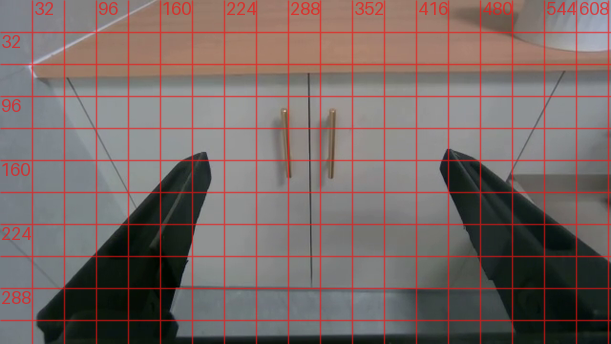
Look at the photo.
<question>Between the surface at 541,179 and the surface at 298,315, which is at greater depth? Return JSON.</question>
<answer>{"result": "surface at 298,315"}</answer>
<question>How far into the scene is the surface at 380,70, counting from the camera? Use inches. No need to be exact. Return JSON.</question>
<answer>{"result_in": 19}</answer>
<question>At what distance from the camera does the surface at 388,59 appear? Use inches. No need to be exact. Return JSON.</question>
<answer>{"result_in": 20}</answer>
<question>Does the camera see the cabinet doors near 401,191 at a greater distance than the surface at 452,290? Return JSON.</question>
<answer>{"result": false}</answer>
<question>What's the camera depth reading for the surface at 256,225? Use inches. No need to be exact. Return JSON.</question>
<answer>{"result_in": 31}</answer>
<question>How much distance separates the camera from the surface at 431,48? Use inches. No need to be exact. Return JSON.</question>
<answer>{"result_in": 21}</answer>
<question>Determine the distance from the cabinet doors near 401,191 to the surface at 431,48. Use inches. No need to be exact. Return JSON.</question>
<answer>{"result_in": 12}</answer>
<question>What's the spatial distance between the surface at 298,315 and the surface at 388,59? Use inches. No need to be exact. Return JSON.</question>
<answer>{"result_in": 33}</answer>
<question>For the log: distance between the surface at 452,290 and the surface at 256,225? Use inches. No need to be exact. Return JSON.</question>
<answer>{"result_in": 29}</answer>
